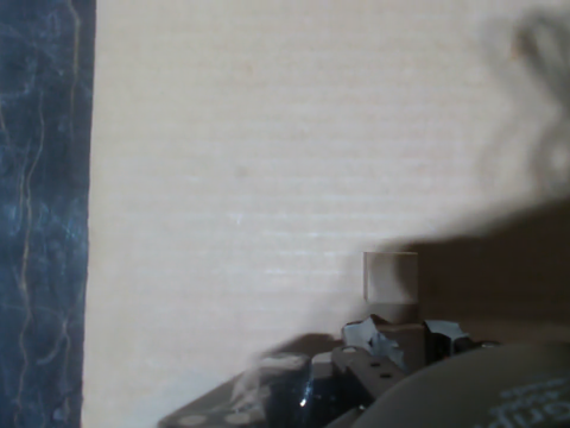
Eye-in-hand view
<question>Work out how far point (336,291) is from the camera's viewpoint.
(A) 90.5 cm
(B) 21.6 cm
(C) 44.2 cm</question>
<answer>(B)</answer>
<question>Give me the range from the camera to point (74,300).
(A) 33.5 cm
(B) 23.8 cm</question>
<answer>(B)</answer>
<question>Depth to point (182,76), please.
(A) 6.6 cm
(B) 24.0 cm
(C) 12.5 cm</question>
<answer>(B)</answer>
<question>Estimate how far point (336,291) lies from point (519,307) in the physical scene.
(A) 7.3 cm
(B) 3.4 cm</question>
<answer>(A)</answer>
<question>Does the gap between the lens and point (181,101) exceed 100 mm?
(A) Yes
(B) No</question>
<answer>(A)</answer>
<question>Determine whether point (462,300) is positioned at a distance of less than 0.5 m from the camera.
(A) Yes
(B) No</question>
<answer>(A)</answer>
